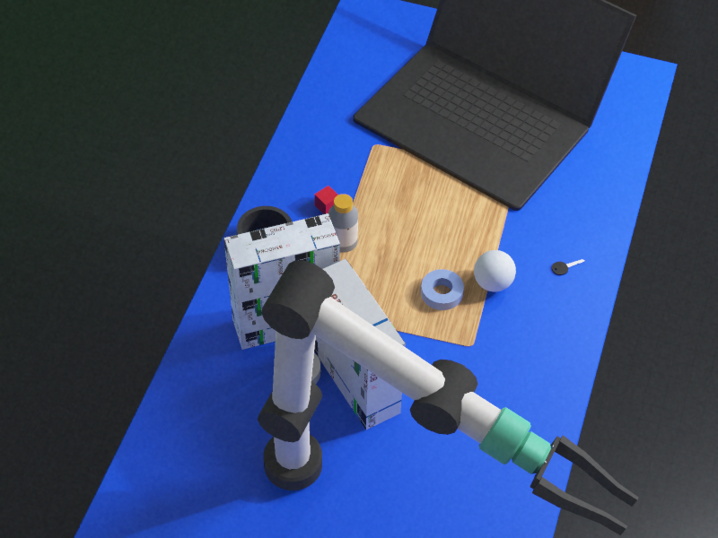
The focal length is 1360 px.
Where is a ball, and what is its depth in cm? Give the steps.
Location: (494, 271)
Edges: (474, 270), (515, 270)
Size in pixels = 515 - 474 = 41 px
True size ~ 6.5 cm
Depth = focal length * true size / size in pixels = 1360 * 6.5 / 41 = 215.6 cm
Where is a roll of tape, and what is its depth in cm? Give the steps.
Location: (438, 298)
Edges: (421, 289), (463, 289)
Size in pixels = 463 - 421 = 42 px
True size ~ 6.7 cm
Depth = focal length * true size / size in pixels = 1360 * 6.7 / 42 = 217.0 cm
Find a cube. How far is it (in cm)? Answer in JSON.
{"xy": [325, 199], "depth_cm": 226.6}
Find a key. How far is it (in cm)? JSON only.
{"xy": [564, 267], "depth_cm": 222.1}
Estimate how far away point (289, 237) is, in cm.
198.6
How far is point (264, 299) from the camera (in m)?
2.030
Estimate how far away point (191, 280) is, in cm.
334.2
